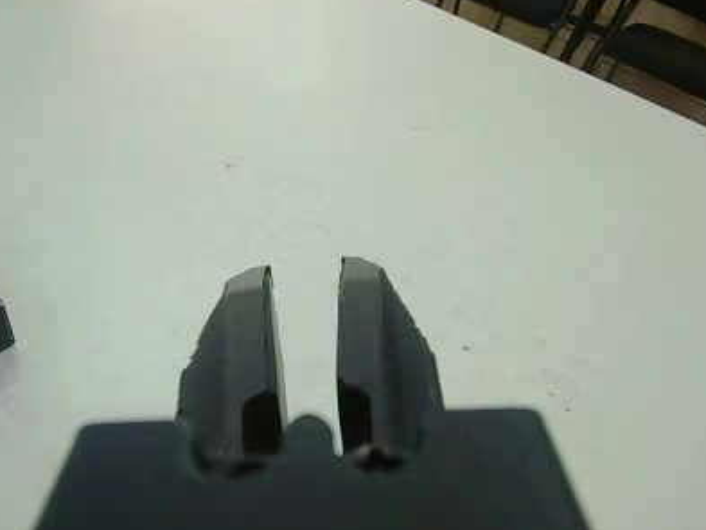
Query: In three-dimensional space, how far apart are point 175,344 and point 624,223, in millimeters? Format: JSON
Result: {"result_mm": 282}
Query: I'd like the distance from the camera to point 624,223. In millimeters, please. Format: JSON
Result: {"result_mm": 343}
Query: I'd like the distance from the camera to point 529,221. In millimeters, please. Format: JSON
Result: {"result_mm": 318}
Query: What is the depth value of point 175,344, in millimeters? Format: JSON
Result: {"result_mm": 195}
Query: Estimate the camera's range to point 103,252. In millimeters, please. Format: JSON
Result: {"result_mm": 220}
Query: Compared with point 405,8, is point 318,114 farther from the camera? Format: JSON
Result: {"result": false}
